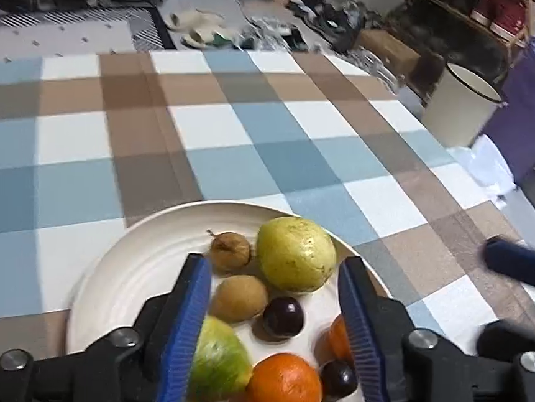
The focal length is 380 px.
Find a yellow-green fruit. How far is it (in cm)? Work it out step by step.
Location: (297, 254)
Endpoints: (256, 254), (335, 254)
Apparent span = 335 - 256 = 79 px
Actual span ≈ 4.8 cm
Distance = focal length * actual span / apparent span = 380 * 4.8 / 79 = 23.1 cm
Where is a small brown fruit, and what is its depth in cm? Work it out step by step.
Location: (228, 252)
Endpoints: (209, 252), (251, 252)
Apparent span = 251 - 209 = 42 px
Actual span ≈ 2.6 cm
Distance = focal length * actual span / apparent span = 380 * 2.6 / 42 = 23.5 cm
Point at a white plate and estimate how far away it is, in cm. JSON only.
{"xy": [141, 266], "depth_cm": 22.1}
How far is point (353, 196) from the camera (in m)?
0.34
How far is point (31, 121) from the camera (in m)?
0.30
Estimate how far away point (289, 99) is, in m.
0.44
